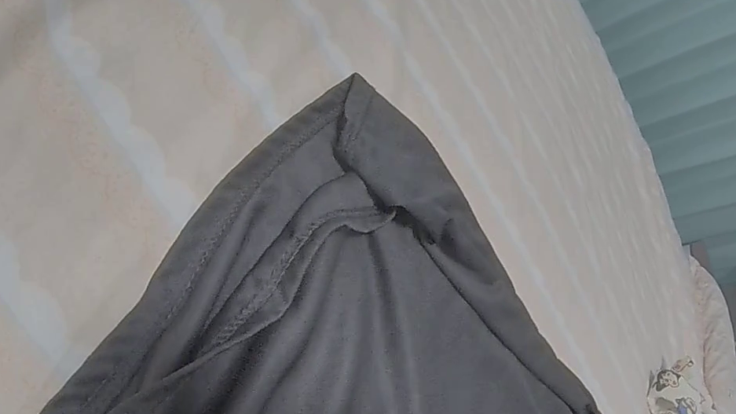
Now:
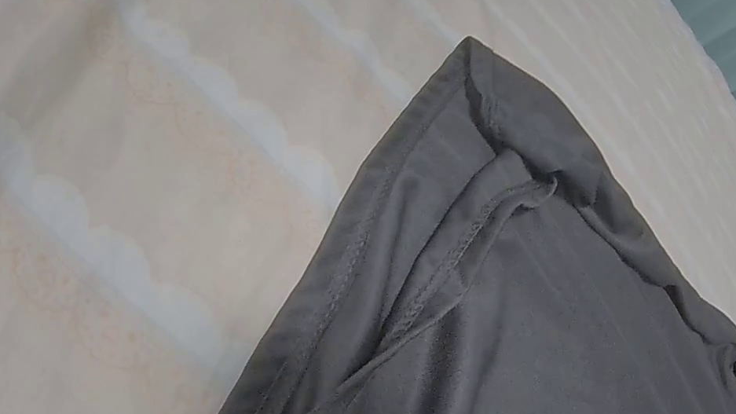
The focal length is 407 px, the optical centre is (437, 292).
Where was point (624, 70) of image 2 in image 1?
[539, 142]
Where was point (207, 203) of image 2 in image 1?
[80, 219]
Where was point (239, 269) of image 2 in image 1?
[95, 282]
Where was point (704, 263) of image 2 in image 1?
[580, 334]
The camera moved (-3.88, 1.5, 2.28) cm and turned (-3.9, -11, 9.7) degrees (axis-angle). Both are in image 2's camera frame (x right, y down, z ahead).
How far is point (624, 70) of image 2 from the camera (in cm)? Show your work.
Same point in image 1: (539, 142)
Lens distortion: too large to triangulate
Estimated depth ~ 40.5 cm
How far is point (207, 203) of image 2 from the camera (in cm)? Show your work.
Same point in image 1: (80, 219)
Lens distortion: too large to triangulate
Estimated depth ~ 13.1 cm
